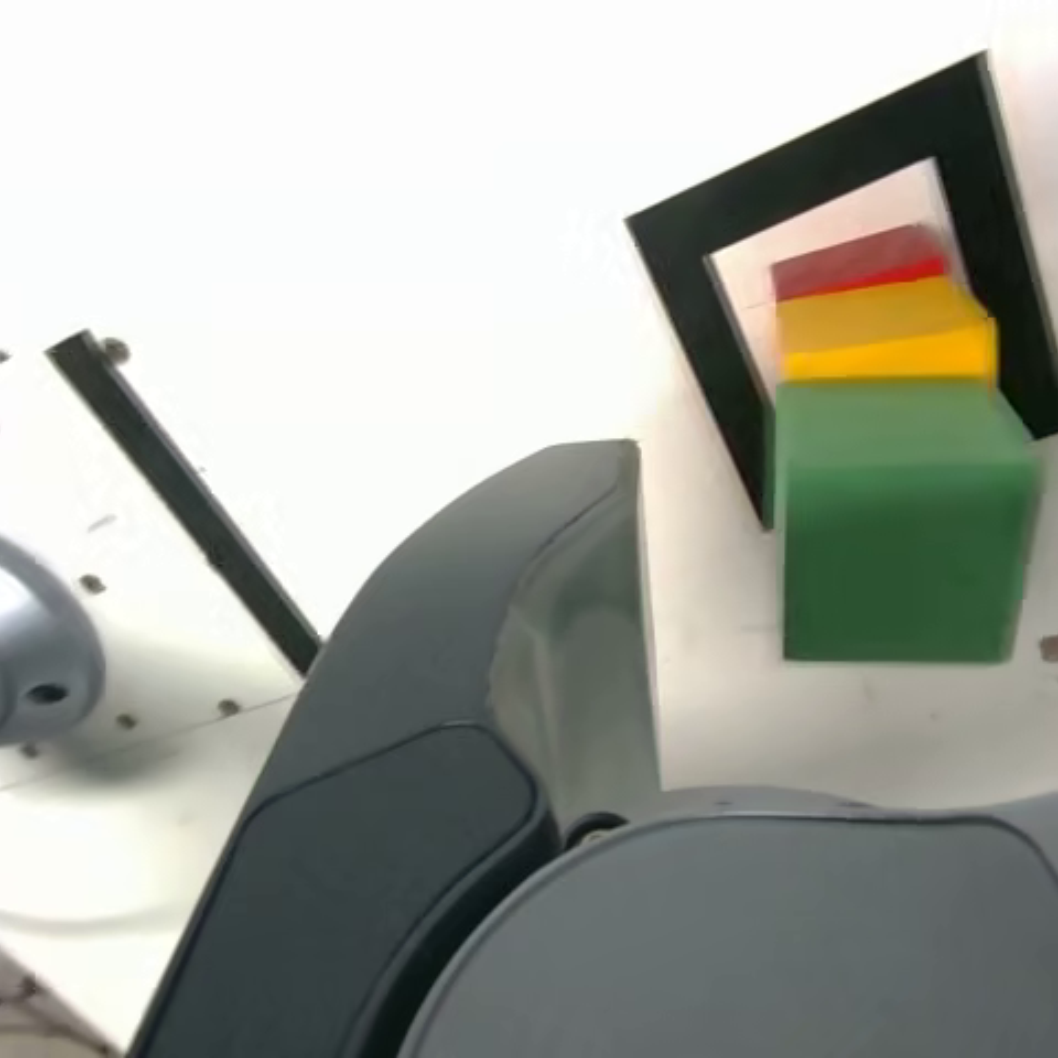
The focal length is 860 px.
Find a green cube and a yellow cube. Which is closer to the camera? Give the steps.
Green cube: pixel (907, 479), depth ~ 13.1 cm
Yellow cube: pixel (926, 329), depth ~ 16.8 cm
Compare the depths: 13.1 < 16.8
Answer: green cube
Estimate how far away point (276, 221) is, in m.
0.25
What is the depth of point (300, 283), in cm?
25.7
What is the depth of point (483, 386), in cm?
26.7
